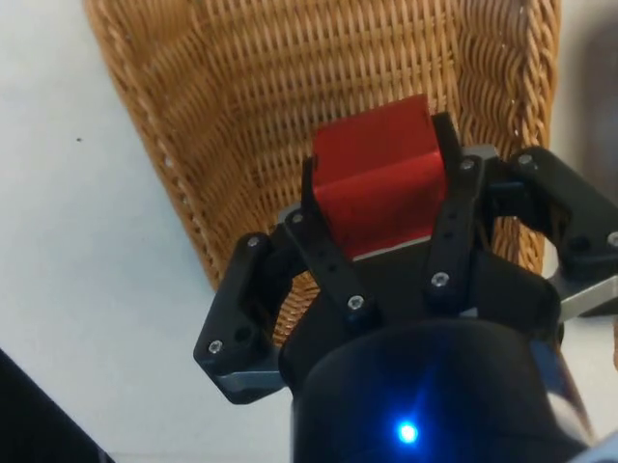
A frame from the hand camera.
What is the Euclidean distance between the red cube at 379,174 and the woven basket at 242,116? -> approximately 177 mm
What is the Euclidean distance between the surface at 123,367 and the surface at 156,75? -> approximately 317 mm
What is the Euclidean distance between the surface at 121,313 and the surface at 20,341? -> approximately 96 mm
